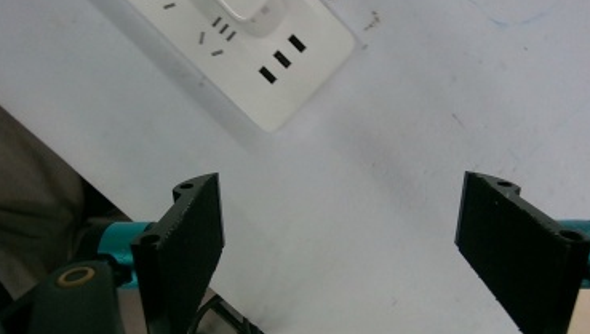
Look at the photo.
Work out how far the surface at (24, 283) is from the camera's viewpoint. Use cm. 40.2cm.
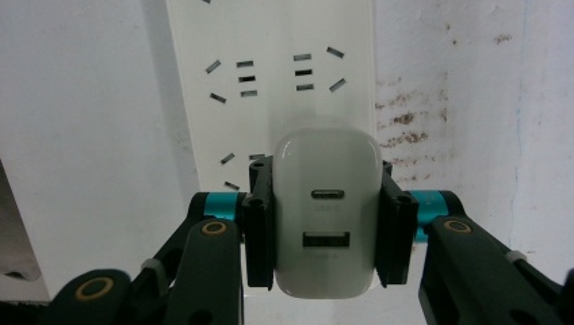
Work out how far the surface at (428, 136) is from the camera's viewpoint. Use cm. 16.0cm.
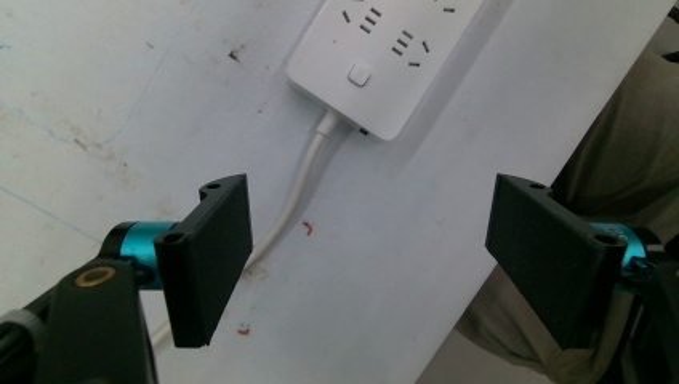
Work out how far the surface at (266, 221) is from the camera's viewpoint. Use cm. 26.2cm.
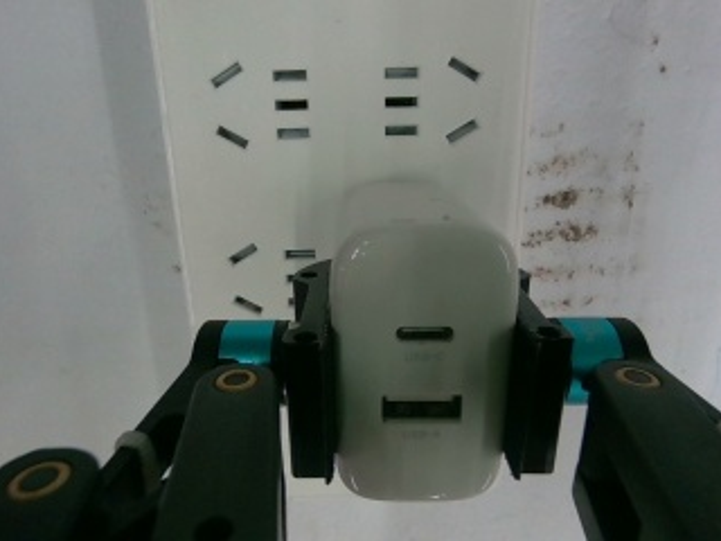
Work out how far the strip at (341, 136) is from the camera's viewpoint. Use cm. 11.4cm.
